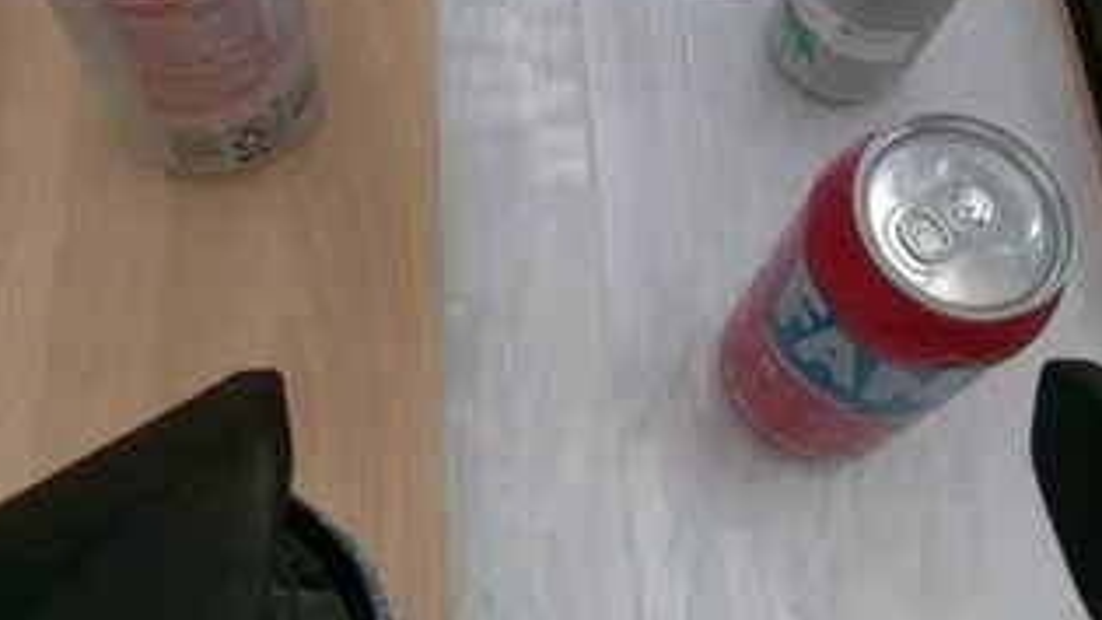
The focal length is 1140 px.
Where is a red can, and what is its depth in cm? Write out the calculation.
Location: (897, 292)
Endpoints: (816, 176), (962, 389)
Size in the image = √((962 − 816)² + (389 − 176)²) = 258 px
Actual size ≈ 6.3 cm
Depth = focal length × actual size / size in the image = 1140 × 6.3 / 258 = 27.8 cm
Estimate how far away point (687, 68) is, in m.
0.427
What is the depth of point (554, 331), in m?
0.378
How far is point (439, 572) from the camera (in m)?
0.298
